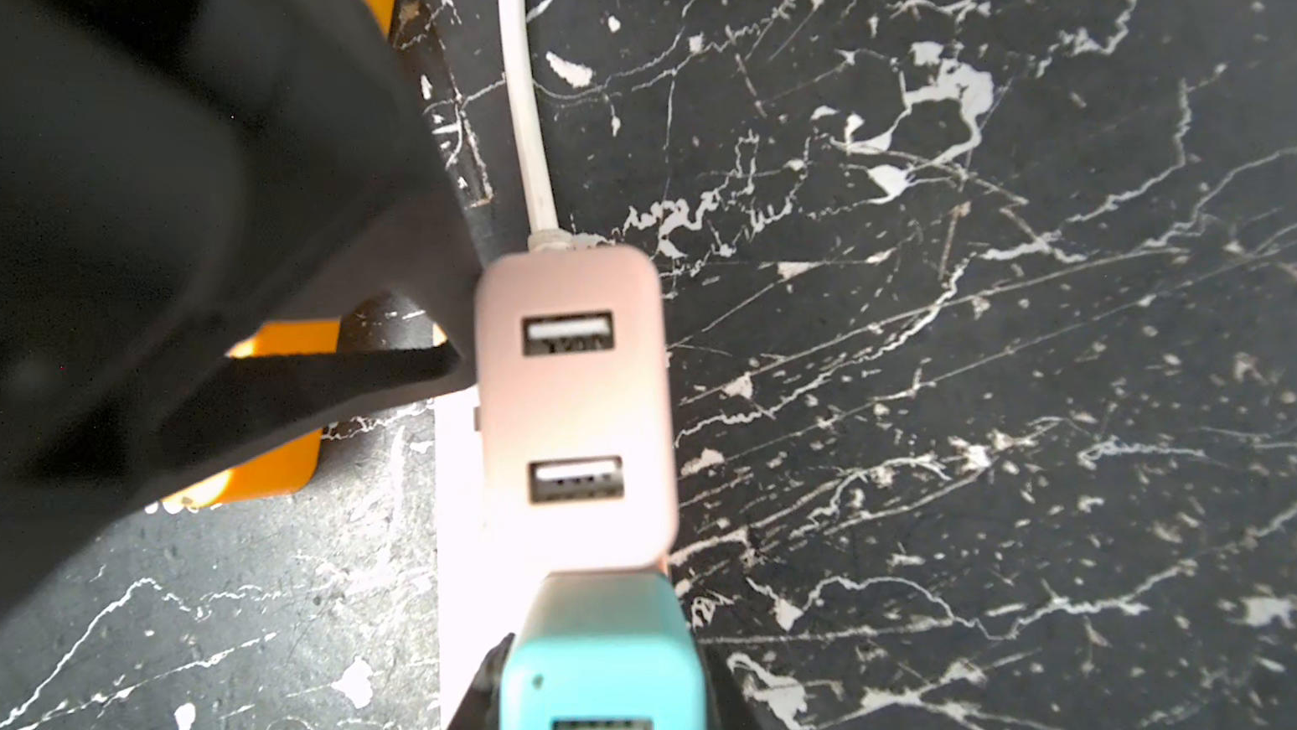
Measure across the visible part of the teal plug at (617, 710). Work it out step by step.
Actual span ~ 2.5 cm
Opposite edges: (499, 710), (705, 710)
Span in the image = 705 - 499 = 206 px
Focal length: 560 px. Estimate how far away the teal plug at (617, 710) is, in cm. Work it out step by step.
Distance = focal length * actual span / span in the image = 560 * 2.5 / 206 = 6.8 cm
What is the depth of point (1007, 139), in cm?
14.7
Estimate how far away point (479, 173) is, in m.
0.162
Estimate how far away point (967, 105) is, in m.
0.149
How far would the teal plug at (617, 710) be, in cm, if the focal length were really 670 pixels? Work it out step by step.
Distance = focal length * actual span / span in the image = 670 * 2.5 / 206 = 8.1 cm
